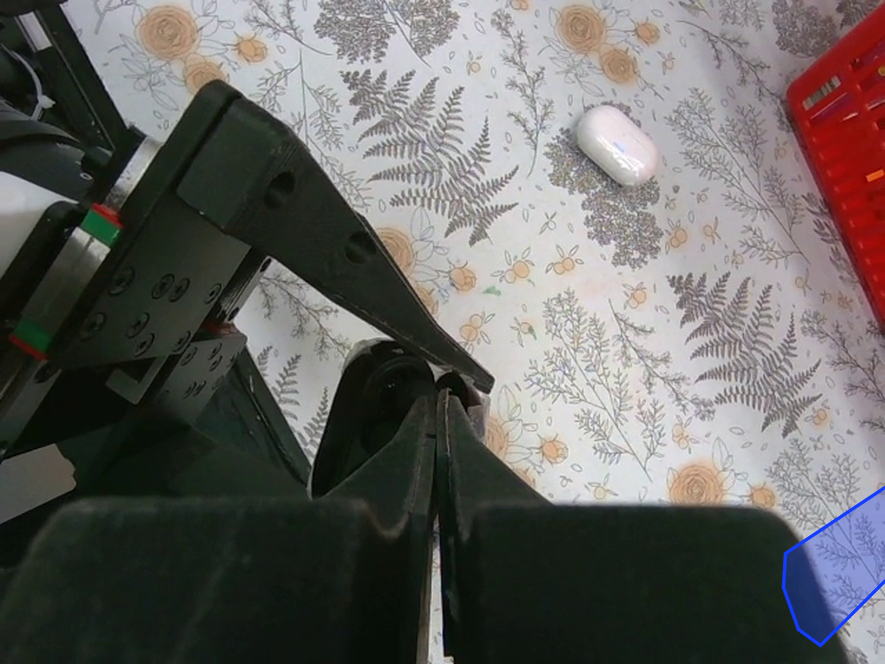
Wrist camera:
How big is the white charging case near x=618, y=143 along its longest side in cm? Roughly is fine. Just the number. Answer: 7
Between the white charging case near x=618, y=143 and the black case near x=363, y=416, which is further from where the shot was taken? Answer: white charging case
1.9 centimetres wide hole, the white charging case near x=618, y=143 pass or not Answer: Nope.
